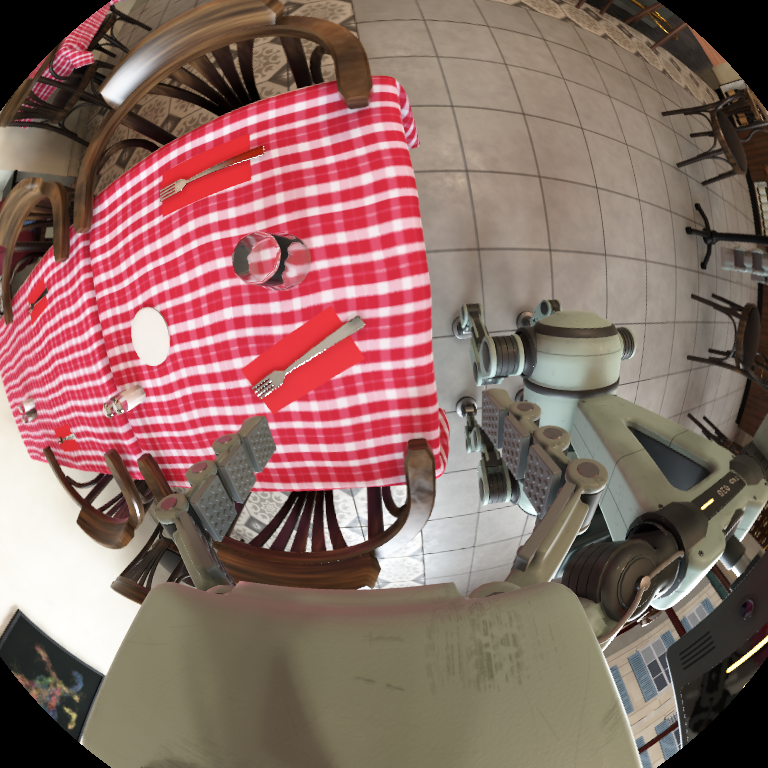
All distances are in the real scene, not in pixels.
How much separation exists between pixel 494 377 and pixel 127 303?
0.79 m

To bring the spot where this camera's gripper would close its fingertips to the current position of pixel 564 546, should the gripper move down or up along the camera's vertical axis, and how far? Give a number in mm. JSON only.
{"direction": "down", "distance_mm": 22}

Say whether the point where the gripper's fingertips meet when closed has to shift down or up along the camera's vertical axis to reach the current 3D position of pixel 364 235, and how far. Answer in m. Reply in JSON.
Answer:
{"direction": "up", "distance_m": 0.209}

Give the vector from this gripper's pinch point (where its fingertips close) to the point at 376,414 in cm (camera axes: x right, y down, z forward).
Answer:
(-0.5, 2.4, 26.5)

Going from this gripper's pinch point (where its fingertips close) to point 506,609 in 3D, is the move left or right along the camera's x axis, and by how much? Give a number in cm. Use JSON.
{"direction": "right", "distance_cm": 2.4}

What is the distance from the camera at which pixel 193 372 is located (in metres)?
0.39

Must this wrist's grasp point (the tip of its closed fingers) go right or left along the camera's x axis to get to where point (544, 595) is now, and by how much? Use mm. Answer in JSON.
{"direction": "right", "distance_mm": 30}

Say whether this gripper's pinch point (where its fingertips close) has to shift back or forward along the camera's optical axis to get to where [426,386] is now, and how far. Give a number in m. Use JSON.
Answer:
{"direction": "forward", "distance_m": 0.247}

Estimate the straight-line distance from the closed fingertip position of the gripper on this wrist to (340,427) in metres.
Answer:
0.28

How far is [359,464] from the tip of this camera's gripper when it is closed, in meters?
0.32

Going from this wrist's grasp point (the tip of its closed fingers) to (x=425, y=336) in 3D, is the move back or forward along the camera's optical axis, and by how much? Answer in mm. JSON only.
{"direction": "forward", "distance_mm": 221}

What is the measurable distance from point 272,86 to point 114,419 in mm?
1415

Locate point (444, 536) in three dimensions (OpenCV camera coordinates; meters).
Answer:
(0.359, 0.905, 1.492)

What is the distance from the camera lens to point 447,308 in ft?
3.45

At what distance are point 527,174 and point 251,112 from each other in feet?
3.57

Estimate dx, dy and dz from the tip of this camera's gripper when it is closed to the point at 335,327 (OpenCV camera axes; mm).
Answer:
(-59, -95, 220)

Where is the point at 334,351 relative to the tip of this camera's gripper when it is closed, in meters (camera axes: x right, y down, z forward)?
(-0.061, -0.064, 0.232)

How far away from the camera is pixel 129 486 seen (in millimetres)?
437

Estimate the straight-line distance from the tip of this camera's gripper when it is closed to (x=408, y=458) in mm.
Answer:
246

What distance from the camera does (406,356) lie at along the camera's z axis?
37.9cm
